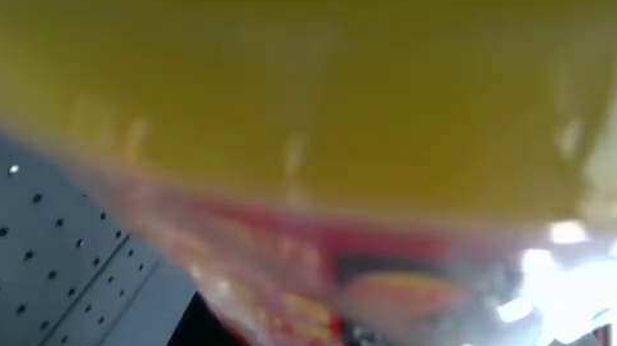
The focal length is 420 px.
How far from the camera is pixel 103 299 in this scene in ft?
1.061

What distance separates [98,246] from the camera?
308 mm

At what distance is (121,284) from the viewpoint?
0.339m

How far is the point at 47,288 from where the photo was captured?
10.85 inches

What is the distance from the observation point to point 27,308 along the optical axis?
26.6cm

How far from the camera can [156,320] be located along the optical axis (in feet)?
1.116

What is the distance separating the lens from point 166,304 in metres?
0.350

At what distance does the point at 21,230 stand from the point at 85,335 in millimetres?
105

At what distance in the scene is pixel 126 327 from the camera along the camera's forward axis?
13.31 inches

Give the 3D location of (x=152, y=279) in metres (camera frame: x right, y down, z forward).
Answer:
(-0.130, 0.090, 0.364)

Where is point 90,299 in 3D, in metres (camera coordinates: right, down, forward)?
(-0.155, 0.090, 0.311)

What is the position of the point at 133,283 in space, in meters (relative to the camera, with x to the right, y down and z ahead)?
(-0.140, 0.089, 0.349)

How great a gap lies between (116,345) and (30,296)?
8.7cm

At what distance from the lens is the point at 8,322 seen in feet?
0.840
